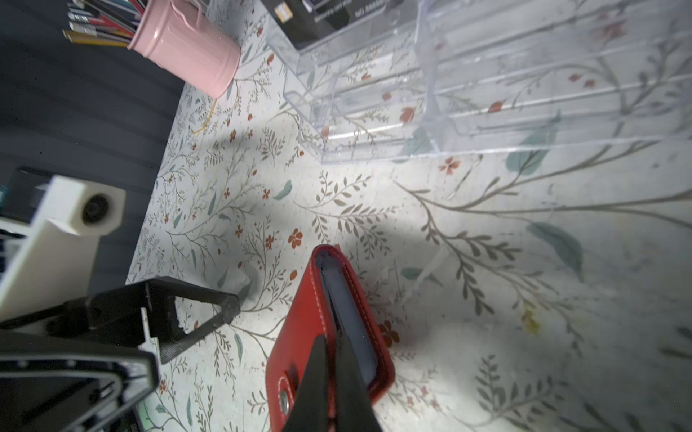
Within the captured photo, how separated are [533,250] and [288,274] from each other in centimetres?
16.7

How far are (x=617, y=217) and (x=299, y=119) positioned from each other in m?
0.231

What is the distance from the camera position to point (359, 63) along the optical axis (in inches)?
8.27

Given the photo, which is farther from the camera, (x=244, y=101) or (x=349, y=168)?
(x=244, y=101)

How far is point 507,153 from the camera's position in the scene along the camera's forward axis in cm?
12.8

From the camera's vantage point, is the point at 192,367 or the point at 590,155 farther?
the point at 192,367

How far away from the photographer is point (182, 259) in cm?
34.6

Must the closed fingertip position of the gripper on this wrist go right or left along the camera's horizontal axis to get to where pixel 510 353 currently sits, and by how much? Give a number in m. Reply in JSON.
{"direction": "right", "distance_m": 0.080}

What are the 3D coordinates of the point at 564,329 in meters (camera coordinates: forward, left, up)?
(0.102, -0.097, -0.046)

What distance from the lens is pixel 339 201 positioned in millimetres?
192

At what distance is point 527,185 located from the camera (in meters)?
0.120

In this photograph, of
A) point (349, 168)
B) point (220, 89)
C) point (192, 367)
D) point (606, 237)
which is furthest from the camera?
point (220, 89)

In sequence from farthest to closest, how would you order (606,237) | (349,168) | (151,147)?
(151,147), (349,168), (606,237)

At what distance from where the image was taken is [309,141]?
228mm

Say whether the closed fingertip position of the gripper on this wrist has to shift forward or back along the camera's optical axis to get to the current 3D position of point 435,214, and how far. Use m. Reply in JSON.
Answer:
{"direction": "forward", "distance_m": 0.049}

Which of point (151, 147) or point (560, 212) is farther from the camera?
point (151, 147)

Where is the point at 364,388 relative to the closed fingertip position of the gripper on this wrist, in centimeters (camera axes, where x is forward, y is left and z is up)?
(-2.7, -0.8, 0.4)

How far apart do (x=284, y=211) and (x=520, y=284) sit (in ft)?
0.592

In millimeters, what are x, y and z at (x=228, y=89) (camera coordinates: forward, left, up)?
(373, 164, 177)

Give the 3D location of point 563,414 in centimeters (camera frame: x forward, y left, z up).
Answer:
(9.7, -9.2, -7.6)

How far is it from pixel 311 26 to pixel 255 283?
20.4 centimetres

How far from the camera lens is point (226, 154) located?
330 mm

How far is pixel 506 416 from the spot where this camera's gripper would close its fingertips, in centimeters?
8.3

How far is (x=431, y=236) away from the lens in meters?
0.143

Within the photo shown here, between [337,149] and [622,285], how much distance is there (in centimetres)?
17.3

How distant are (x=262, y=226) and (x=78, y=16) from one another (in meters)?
0.297

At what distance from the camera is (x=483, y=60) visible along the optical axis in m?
0.146
